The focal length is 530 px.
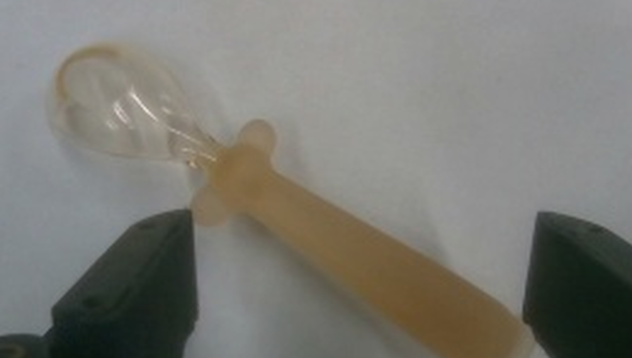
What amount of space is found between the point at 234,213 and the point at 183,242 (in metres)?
0.040

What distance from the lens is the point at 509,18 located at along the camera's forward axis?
14.4 cm

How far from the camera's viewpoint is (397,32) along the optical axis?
0.141m

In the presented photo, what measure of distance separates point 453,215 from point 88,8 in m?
0.107

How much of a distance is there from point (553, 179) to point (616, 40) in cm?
4.3

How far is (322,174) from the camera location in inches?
5.24

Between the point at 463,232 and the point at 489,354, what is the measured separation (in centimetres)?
3.2

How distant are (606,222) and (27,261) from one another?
0.144 metres

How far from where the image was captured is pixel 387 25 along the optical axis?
141 mm

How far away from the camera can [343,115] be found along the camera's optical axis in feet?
0.447

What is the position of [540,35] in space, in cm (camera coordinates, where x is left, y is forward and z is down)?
(-6.0, 14.4, -3.8)

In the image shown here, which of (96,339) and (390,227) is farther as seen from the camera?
(390,227)

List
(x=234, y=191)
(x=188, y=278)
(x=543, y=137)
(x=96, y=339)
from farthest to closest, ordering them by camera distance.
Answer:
(x=543, y=137)
(x=234, y=191)
(x=188, y=278)
(x=96, y=339)

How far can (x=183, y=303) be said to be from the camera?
9.0 centimetres

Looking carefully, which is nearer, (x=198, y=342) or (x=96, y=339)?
(x=96, y=339)

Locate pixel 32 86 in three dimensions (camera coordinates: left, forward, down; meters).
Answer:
(0.071, 0.132, -0.023)

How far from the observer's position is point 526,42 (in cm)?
14.3

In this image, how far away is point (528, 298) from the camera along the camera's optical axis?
0.111m

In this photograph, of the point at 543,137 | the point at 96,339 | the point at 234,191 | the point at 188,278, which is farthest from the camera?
the point at 543,137

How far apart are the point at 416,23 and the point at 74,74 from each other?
0.291ft

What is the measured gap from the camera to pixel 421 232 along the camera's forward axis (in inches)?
5.19

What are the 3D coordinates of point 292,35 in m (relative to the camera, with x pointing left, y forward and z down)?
(0.006, 0.139, -0.037)

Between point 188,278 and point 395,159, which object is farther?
point 395,159
